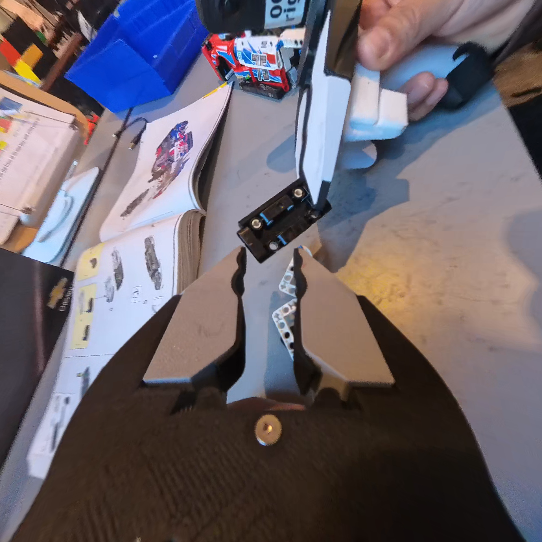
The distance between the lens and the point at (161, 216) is 28.0cm.
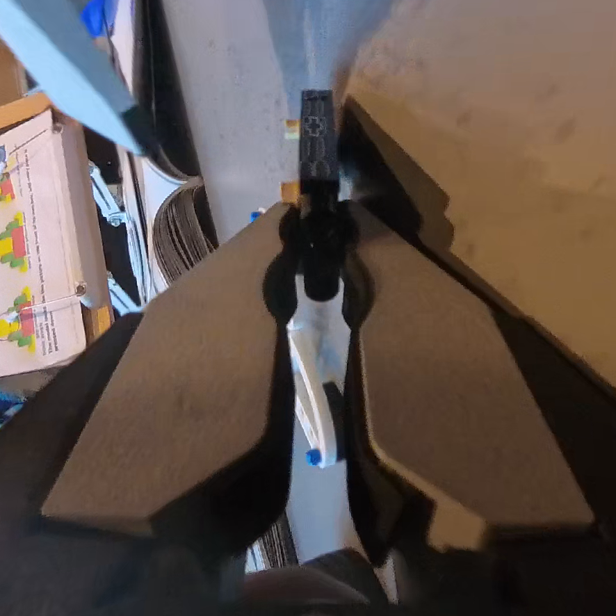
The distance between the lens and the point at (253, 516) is 7.6cm.
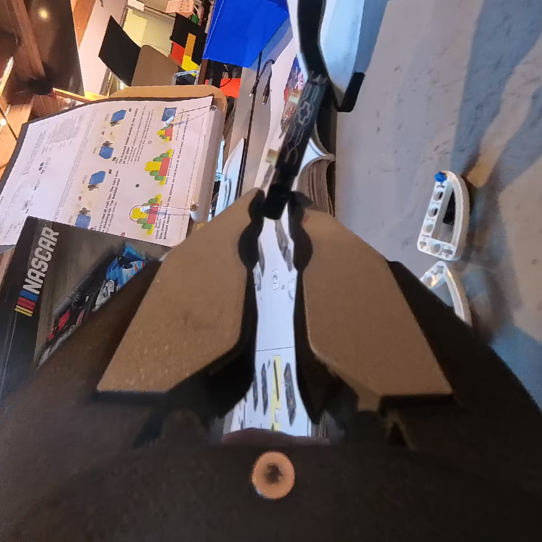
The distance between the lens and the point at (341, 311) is 8.2cm.
